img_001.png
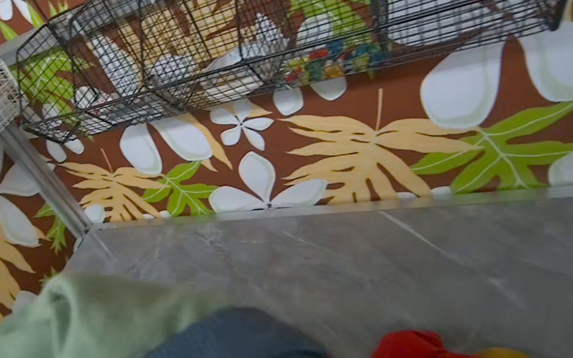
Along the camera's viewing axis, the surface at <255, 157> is 68 cm out.
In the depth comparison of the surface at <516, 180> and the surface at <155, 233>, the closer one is the surface at <516, 180>.
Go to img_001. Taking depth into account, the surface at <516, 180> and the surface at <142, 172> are 59 cm apart.
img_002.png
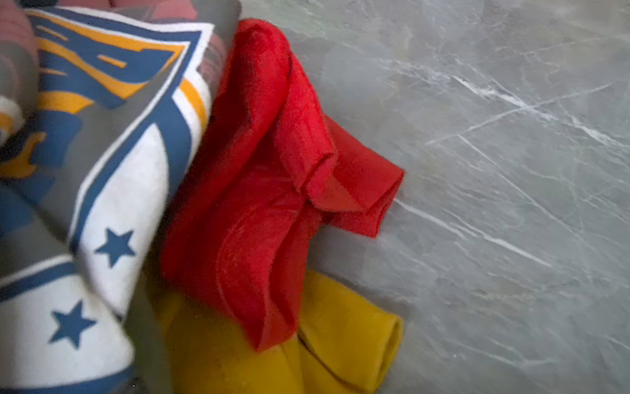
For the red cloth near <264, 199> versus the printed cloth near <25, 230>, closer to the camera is the printed cloth.
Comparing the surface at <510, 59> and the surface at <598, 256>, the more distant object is the surface at <510, 59>.
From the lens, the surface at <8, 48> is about 12 cm away.
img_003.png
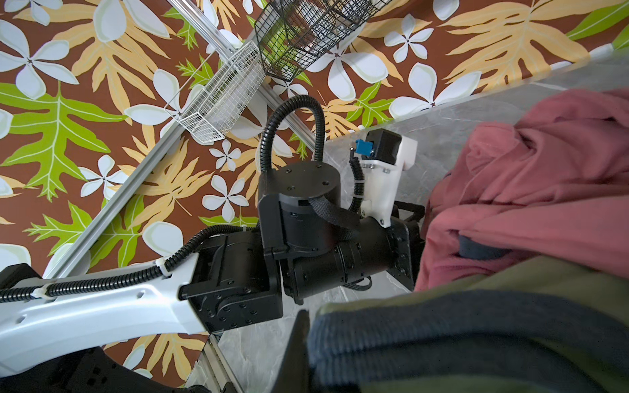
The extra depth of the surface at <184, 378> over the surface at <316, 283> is 45 cm.
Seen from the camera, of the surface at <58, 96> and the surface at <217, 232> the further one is the surface at <58, 96>.
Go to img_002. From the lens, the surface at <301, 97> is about 17 cm away.
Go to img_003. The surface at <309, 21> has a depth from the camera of 54 cm.
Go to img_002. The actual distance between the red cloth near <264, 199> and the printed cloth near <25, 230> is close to 7 cm.
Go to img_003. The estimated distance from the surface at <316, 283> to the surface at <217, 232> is 12 cm.
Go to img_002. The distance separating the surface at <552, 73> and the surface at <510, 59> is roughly 3 cm.
